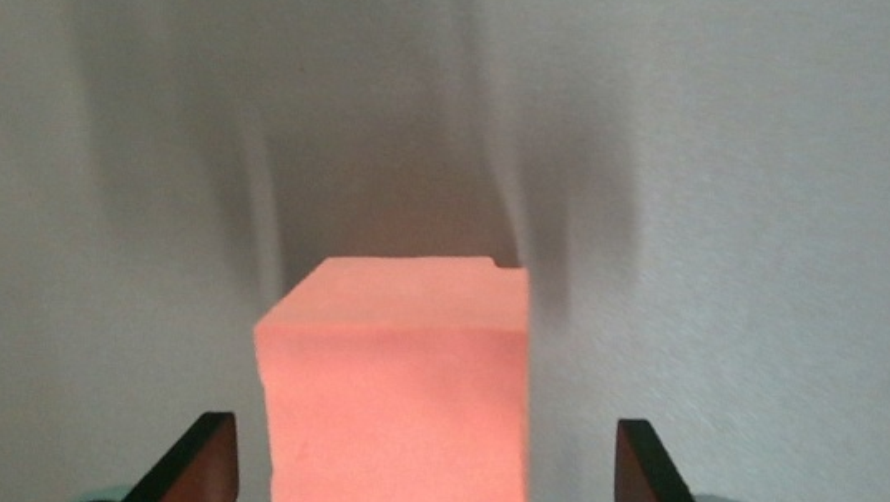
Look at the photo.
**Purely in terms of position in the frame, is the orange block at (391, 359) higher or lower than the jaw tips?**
higher

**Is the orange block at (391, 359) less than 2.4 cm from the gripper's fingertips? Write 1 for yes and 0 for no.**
0

